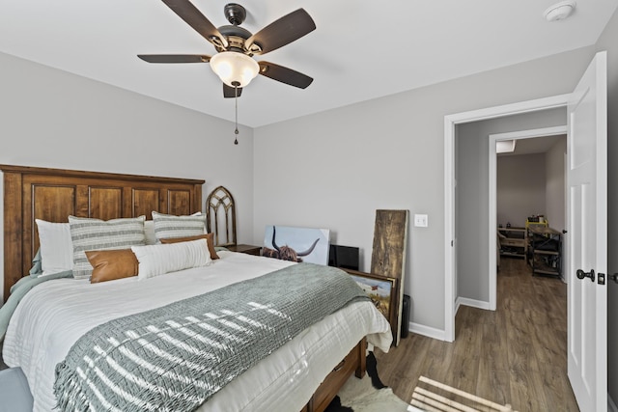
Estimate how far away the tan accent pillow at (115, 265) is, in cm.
197.6
